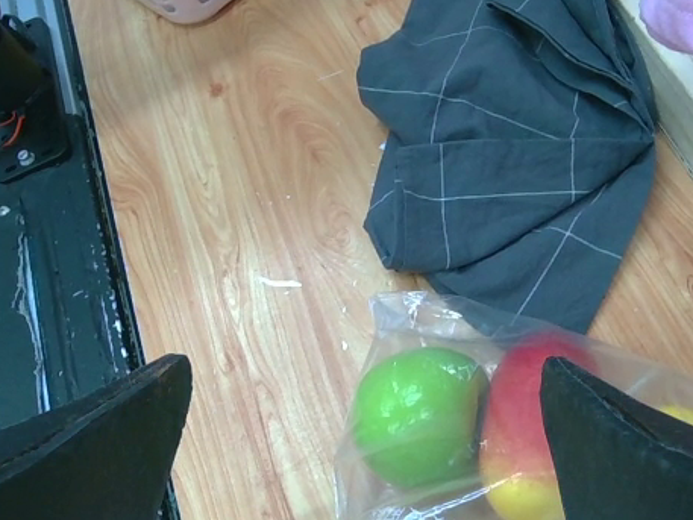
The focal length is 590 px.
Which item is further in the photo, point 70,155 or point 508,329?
point 70,155

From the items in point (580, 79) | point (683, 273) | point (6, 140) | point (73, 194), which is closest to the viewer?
point (683, 273)

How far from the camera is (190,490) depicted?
37.6 centimetres

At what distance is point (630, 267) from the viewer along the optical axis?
0.372 m

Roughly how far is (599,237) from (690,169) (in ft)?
0.279

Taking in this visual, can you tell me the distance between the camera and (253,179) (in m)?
0.482

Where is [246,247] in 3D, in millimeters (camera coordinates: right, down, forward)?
(-75, -9, 453)

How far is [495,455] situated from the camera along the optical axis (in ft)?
0.887

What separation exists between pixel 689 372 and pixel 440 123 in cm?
22.6

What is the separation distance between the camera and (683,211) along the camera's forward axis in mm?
381

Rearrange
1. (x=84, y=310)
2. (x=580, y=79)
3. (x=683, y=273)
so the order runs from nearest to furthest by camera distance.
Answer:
(x=683, y=273), (x=580, y=79), (x=84, y=310)

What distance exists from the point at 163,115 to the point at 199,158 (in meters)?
0.067

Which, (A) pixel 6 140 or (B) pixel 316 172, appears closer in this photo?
(B) pixel 316 172

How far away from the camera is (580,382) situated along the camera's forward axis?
120 millimetres

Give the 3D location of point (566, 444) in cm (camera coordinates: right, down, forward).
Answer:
(4.8, 4.0, 12.3)

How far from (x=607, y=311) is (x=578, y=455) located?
0.901ft

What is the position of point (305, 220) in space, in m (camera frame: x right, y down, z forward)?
(-0.030, -0.029, 0.451)

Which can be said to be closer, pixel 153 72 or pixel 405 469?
pixel 405 469

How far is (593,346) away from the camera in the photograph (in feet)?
1.135

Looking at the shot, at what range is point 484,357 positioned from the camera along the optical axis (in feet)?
1.182

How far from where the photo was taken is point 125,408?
116 mm

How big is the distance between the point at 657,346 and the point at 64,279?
435 mm

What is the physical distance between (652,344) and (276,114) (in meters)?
0.342
